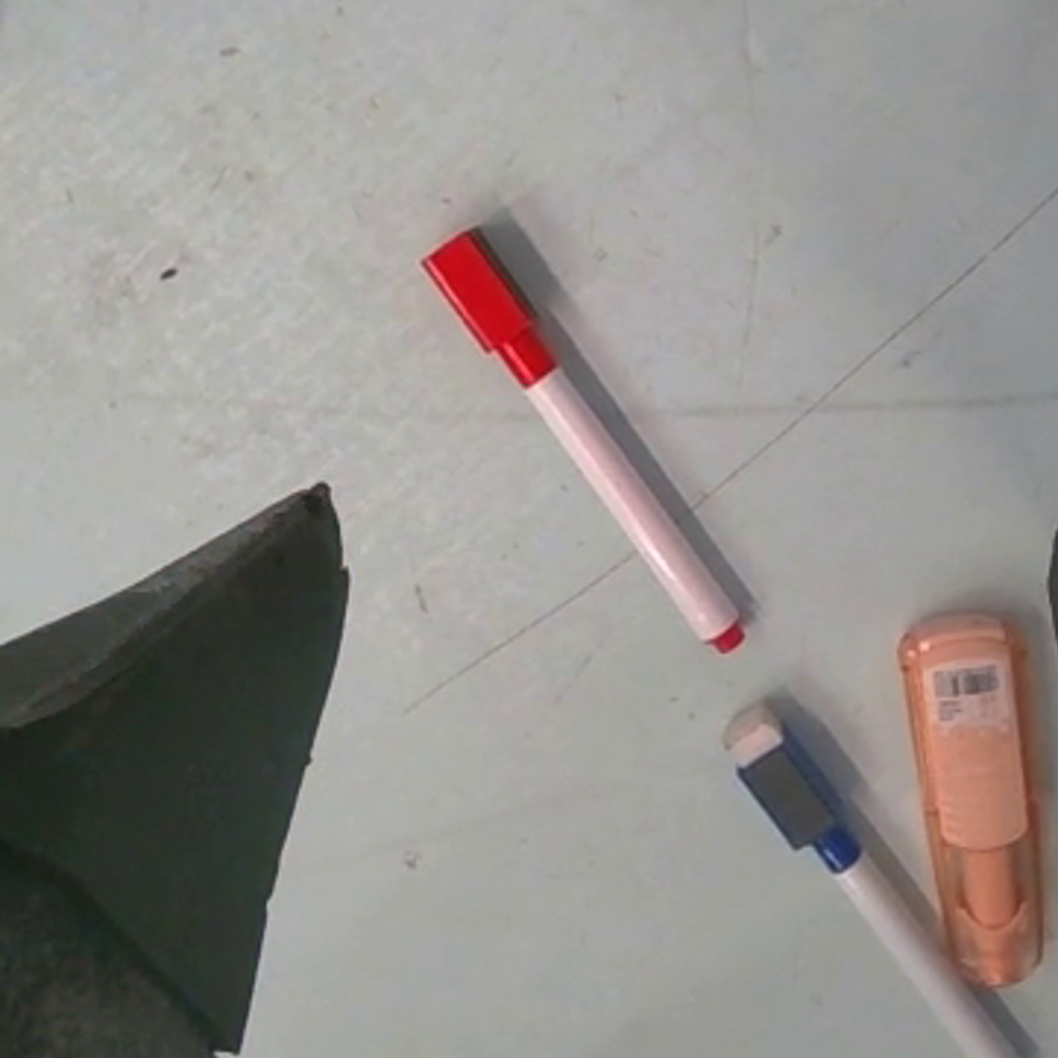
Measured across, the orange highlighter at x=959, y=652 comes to 2.3 cm.
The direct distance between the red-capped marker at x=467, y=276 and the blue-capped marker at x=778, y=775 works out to 12.4 cm.
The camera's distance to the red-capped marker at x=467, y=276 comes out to 25.4 cm.
